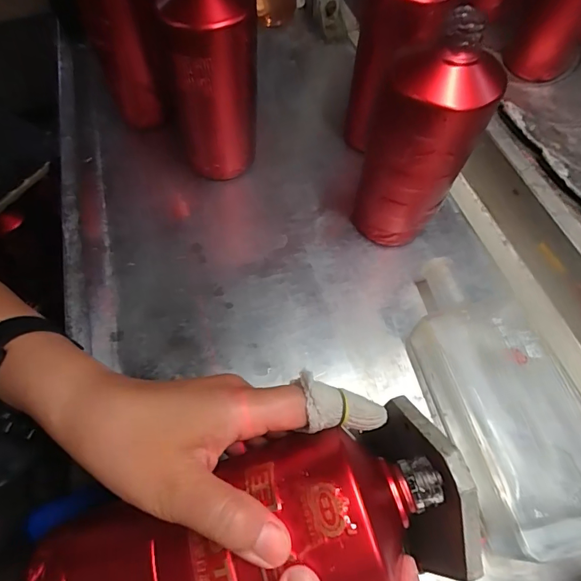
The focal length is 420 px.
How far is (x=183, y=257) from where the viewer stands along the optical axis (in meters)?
0.424

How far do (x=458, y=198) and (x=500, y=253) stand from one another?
0.083 metres

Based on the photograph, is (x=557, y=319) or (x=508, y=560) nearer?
(x=508, y=560)

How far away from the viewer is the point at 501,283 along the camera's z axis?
1.435 ft

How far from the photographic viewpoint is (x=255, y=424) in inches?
8.43

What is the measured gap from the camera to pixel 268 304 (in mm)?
403

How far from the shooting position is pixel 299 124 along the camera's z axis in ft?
1.763

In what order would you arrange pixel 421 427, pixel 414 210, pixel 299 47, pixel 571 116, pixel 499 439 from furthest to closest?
pixel 299 47
pixel 571 116
pixel 414 210
pixel 499 439
pixel 421 427

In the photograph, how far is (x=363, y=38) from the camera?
1.406ft

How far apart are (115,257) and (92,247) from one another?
0.026 metres

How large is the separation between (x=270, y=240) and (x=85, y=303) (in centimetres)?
19.0

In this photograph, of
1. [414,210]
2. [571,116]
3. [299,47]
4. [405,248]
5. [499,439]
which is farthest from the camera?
[299,47]

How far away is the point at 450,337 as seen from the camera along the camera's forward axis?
347mm

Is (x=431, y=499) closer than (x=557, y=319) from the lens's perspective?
Yes

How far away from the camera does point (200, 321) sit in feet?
1.282

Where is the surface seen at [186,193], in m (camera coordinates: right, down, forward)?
(-0.121, -0.112, 0.472)

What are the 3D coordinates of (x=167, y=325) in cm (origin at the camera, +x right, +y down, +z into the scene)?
(-11.5, 3.2, 38.7)

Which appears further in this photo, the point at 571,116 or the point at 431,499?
the point at 571,116

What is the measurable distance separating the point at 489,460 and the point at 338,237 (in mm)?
240

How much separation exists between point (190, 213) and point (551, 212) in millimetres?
372

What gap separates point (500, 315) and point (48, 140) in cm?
70.7

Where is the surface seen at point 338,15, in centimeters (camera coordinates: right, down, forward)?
(7.3, -42.5, 62.4)

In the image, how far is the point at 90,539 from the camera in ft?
0.765
